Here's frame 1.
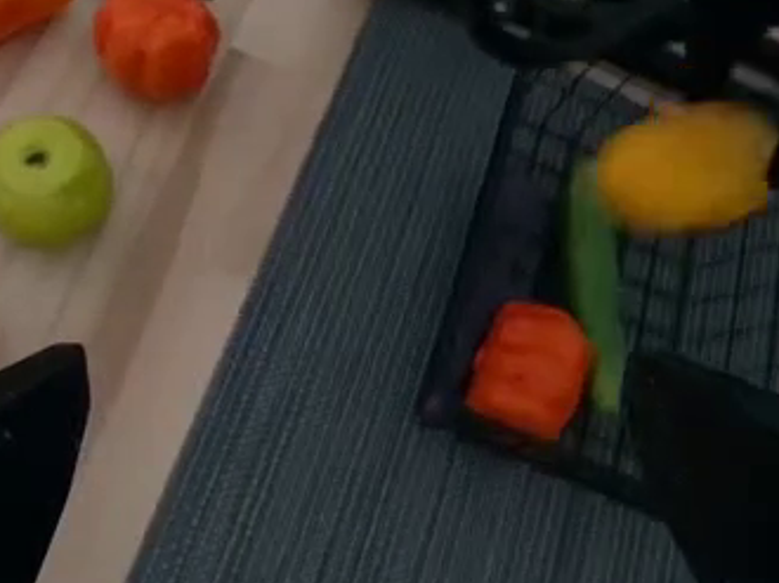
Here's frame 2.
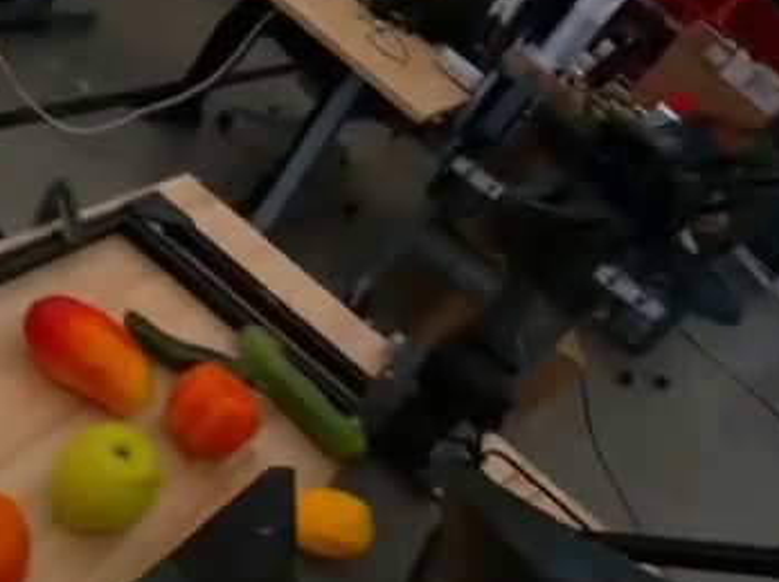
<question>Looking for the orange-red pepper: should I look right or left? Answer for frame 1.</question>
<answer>right</answer>
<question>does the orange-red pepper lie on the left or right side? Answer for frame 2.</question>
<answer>left</answer>
